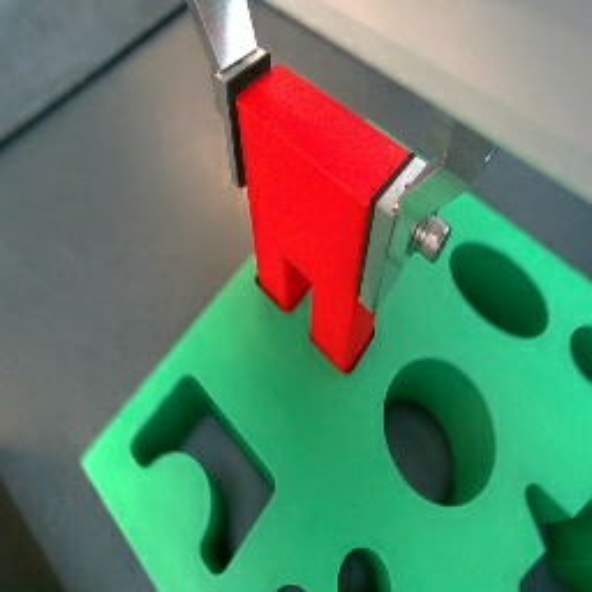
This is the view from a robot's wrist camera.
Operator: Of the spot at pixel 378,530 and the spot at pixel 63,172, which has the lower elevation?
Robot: The spot at pixel 63,172
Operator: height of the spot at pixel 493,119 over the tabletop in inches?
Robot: Roughly 7 inches
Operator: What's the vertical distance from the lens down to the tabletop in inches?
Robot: Roughly 9 inches
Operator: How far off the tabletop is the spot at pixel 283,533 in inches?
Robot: Roughly 2 inches
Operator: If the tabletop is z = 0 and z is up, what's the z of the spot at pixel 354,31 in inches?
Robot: Roughly 7 inches
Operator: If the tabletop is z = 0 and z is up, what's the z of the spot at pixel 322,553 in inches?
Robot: Roughly 2 inches
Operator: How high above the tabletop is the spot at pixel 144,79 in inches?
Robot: Roughly 0 inches
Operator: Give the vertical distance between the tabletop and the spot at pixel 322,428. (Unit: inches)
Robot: Roughly 2 inches
